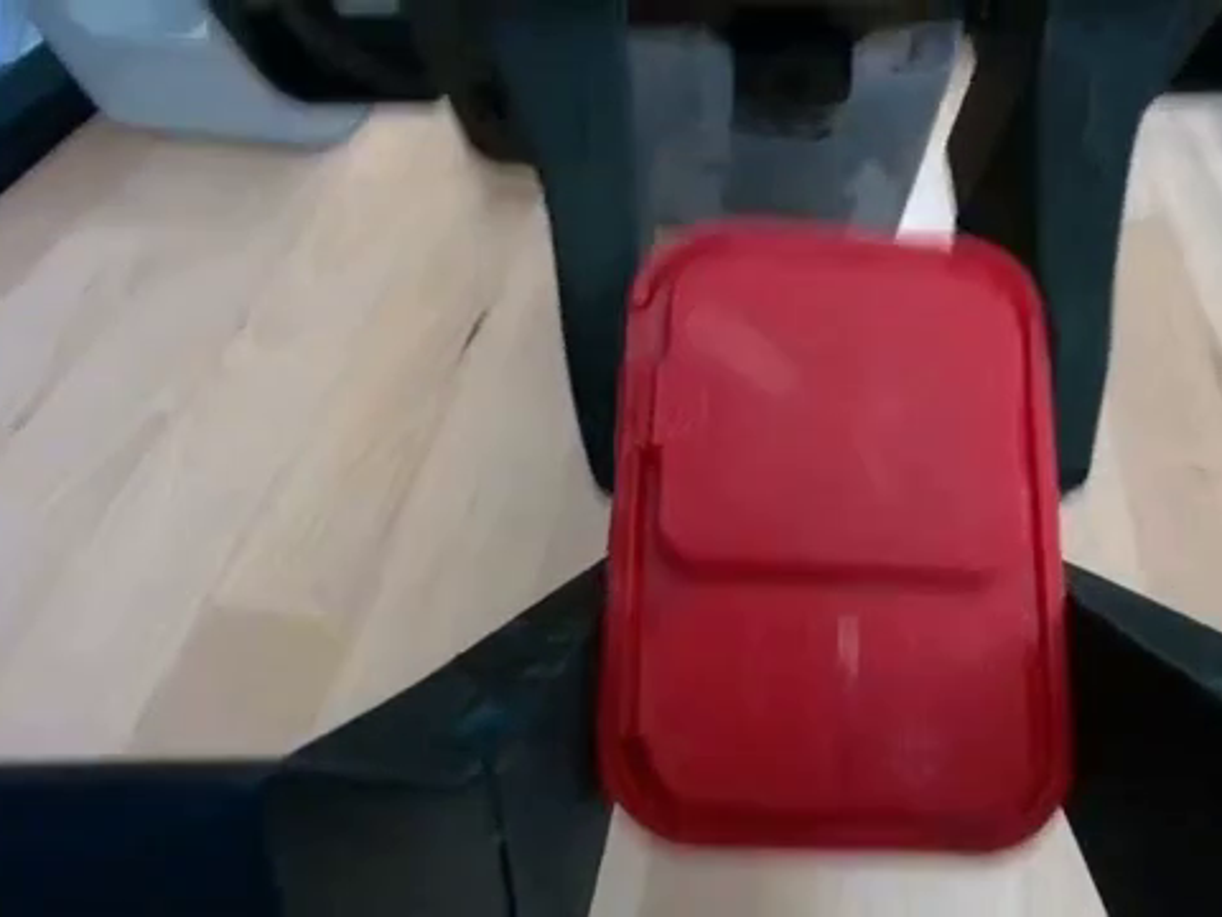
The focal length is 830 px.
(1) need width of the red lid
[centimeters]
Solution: About 4.4 centimeters, judging by the image.
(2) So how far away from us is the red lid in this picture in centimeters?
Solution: I'd estimate 8.0 centimeters.
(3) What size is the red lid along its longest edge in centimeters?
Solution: 6.2 centimeters.
